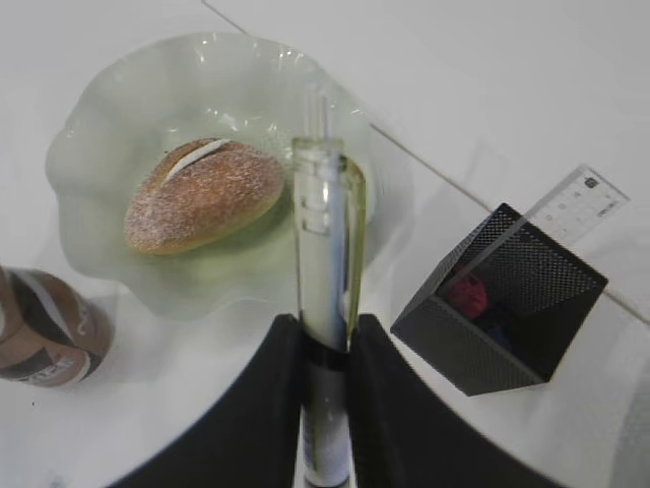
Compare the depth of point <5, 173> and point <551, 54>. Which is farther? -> point <551, 54>
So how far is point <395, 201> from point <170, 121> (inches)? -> 7.5 inches
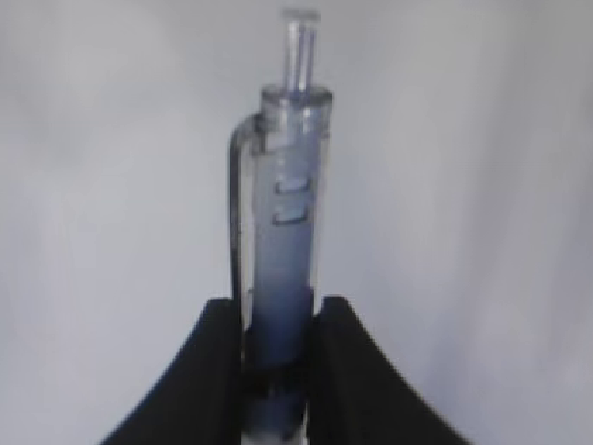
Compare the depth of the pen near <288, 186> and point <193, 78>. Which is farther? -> point <193, 78>
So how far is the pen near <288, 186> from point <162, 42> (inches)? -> 6.3 inches
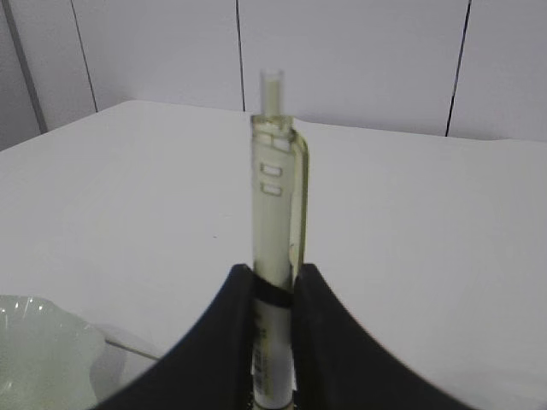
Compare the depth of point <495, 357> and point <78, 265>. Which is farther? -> point <78, 265>
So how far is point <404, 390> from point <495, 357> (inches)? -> 12.3 inches
